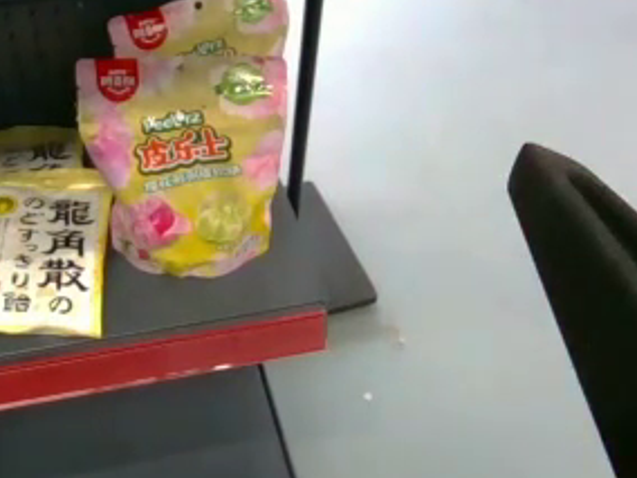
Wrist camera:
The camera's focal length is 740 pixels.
distance from camera to the pink-and-green bag at (182, 162):
61 cm
distance from camera to the surface at (465, 70):
182 cm
distance from camera to the surface at (77, 32):
71 cm
